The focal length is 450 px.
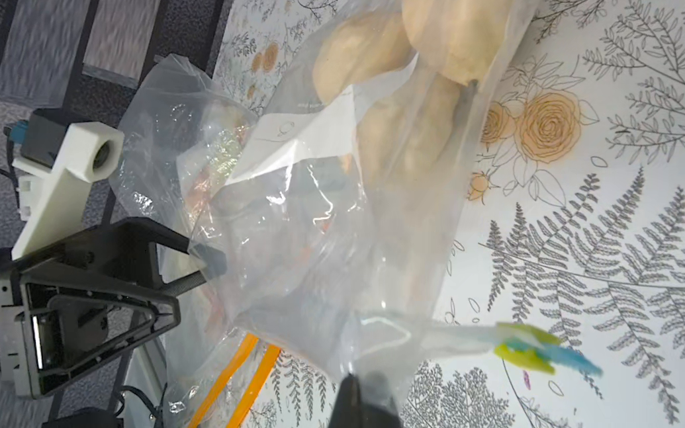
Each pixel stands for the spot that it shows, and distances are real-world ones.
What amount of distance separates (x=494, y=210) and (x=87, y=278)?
0.796ft

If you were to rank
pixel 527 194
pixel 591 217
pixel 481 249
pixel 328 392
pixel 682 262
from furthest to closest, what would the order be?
pixel 328 392 > pixel 481 249 > pixel 527 194 > pixel 591 217 > pixel 682 262

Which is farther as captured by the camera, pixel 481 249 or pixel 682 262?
pixel 481 249

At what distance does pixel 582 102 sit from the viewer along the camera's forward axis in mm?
236

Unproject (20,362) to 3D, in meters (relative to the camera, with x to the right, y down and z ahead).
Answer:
(-0.174, 0.072, 0.260)

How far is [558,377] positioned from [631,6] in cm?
18.4

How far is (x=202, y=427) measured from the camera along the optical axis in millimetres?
549

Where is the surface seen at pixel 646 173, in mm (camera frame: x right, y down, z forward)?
(147, -19, 209)

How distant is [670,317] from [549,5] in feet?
0.566

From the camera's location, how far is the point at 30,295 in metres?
0.257

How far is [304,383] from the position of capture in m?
0.404

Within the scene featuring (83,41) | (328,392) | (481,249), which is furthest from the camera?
(83,41)

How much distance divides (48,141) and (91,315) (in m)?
0.101

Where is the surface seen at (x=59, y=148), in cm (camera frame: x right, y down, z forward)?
(-17.1, -3.9, 27.3)

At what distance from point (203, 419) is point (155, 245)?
0.913ft

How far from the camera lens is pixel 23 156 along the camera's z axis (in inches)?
10.95

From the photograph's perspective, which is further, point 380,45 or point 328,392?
point 328,392

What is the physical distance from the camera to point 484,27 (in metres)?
0.231

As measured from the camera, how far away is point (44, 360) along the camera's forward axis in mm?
261

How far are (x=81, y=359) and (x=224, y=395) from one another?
0.271m

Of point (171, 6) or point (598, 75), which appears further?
point (171, 6)

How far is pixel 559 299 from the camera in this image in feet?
0.780

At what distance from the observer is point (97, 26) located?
0.661 meters
